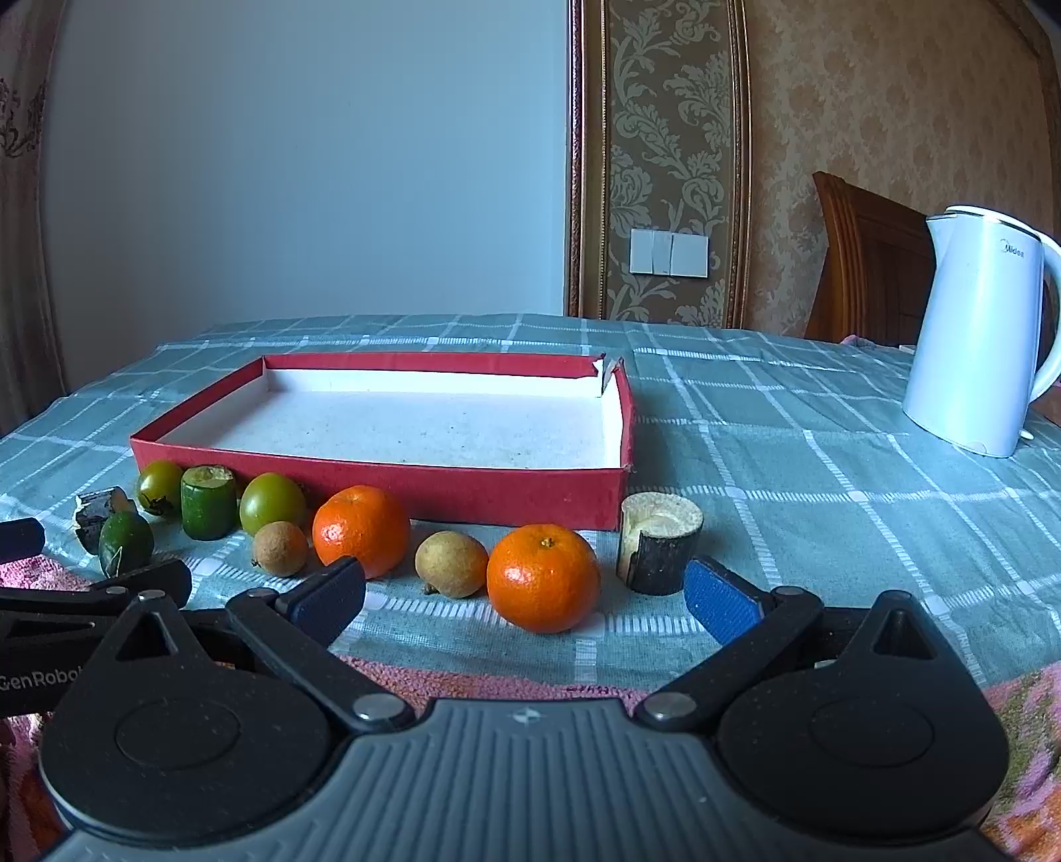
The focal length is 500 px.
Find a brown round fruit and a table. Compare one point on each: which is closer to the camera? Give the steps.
Brown round fruit: pixel (451, 564), depth ≈ 18.5 cm
Table: pixel (763, 412), depth ≈ 38.6 cm
Compare the depths: 18.5 < 38.6
Answer: brown round fruit
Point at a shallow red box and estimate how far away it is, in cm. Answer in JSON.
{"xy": [412, 488], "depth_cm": 22.9}
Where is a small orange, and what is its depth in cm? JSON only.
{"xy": [544, 577], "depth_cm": 16.5}
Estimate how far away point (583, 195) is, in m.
0.816
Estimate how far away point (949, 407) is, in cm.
33.4
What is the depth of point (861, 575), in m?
0.196
